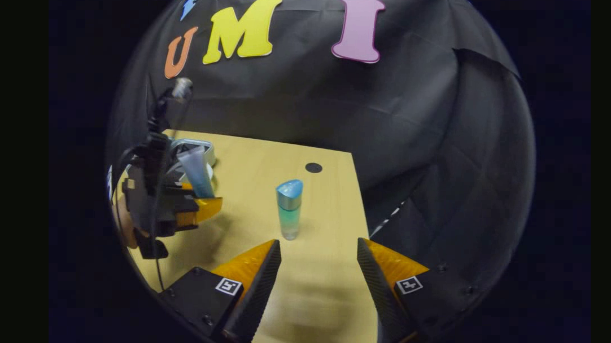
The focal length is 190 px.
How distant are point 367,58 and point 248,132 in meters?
0.58

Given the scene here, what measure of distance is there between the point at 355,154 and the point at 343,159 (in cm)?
12.2

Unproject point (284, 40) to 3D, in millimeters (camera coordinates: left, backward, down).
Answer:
(82, -500, -523)

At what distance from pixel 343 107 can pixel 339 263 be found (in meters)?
0.59

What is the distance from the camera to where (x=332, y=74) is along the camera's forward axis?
57.0 cm

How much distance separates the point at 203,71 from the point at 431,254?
4.666 feet

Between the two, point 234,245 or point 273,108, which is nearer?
point 234,245

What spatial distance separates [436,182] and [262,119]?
0.85 metres

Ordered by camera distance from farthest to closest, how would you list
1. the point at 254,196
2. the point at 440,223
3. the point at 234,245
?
the point at 440,223, the point at 254,196, the point at 234,245

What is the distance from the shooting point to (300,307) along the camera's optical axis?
24.6 cm

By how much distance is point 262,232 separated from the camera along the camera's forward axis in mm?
388

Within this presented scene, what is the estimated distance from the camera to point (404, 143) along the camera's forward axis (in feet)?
2.37

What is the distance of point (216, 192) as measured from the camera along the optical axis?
479 millimetres

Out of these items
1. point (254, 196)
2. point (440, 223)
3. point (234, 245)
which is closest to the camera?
point (234, 245)

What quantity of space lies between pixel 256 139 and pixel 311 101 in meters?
0.30

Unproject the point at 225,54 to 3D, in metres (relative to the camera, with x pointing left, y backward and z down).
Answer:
(0.324, -0.545, -0.525)

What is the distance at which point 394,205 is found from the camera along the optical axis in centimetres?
97.6

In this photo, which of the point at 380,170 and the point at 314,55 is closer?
the point at 314,55

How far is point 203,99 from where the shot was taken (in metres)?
0.68

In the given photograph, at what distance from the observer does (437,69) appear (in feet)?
1.65

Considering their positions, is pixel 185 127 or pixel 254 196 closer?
pixel 254 196

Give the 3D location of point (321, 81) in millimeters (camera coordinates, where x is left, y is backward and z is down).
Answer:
(-53, -592, -366)

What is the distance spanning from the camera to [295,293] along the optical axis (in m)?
0.27
